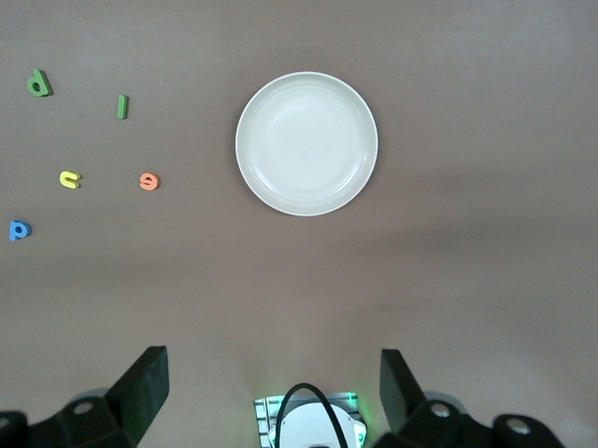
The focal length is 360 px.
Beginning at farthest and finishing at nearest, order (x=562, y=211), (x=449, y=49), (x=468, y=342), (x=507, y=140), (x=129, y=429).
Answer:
(x=468, y=342)
(x=562, y=211)
(x=507, y=140)
(x=449, y=49)
(x=129, y=429)

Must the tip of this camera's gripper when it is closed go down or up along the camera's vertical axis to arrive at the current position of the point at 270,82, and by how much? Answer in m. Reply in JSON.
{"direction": "up", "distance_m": 0.248}

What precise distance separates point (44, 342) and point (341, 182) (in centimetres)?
58.7

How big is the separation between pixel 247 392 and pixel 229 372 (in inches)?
2.17

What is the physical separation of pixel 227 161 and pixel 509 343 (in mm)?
583

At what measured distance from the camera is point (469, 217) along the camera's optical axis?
0.563 m

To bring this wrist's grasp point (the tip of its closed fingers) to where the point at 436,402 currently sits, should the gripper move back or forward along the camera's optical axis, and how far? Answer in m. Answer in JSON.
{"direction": "back", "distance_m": 0.056}

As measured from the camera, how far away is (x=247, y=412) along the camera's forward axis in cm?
69.2

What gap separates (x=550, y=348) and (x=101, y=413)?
76.5cm

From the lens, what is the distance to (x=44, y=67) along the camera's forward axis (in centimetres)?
48.3

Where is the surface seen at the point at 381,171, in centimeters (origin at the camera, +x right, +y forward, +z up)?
(11.9, 53.7, 8.1)

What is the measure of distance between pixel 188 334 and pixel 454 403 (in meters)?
0.519

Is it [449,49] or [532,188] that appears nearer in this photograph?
[449,49]

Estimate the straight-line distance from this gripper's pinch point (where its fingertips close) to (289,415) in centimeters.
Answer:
59.6

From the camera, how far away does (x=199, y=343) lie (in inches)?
25.08

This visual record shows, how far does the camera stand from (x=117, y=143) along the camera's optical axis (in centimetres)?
51.9

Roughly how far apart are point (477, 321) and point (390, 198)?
0.283 metres

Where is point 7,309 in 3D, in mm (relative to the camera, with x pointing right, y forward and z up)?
(-499, 608, -143)

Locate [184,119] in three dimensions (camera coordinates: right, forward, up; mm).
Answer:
(-165, 510, 149)

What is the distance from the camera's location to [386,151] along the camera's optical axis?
527 millimetres

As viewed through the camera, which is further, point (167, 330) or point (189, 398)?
point (189, 398)

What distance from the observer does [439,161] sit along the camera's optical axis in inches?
20.97

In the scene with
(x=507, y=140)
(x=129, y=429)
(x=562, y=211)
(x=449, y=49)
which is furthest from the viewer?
(x=562, y=211)

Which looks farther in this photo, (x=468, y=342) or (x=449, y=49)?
(x=468, y=342)

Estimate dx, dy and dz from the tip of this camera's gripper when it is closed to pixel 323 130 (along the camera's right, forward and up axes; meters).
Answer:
(0.042, 0.347, 0.194)

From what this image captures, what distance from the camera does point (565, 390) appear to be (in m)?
0.682

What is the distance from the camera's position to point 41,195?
0.543 meters
